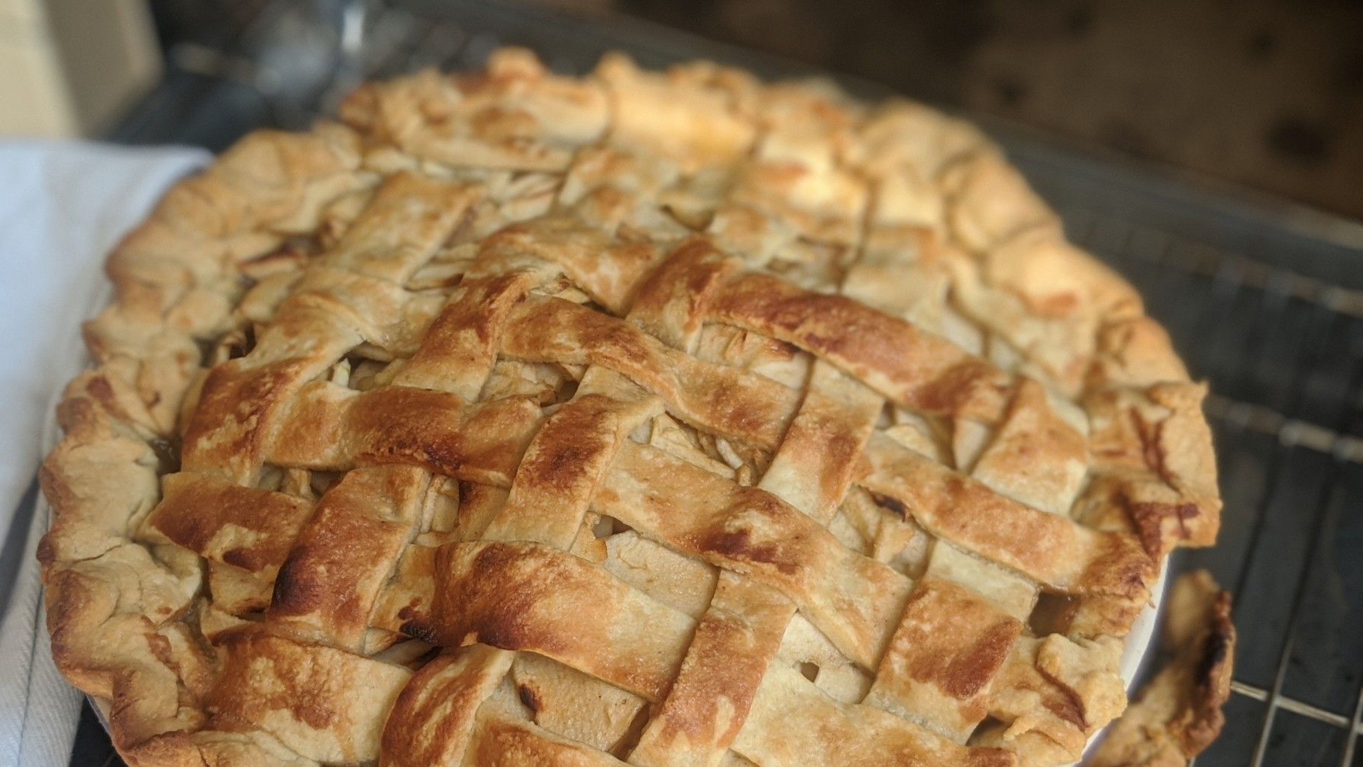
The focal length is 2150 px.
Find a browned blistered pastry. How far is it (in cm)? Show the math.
Pixel: (627, 529)
Opposite edges: (58, 448), (1140, 601)
Apparent size = sqrt((1140 - 58)^2 + (601 - 448)^2) = 1093 px
True size ≈ 25.2 cm
Distance = focal length * true size / apparent size = 2150 * 25.2 / 1093 = 49.6 cm
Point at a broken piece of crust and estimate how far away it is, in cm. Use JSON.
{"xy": [1172, 699], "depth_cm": 53.1}
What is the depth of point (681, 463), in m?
0.491
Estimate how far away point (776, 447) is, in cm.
49.7
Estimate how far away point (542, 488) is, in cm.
48.0
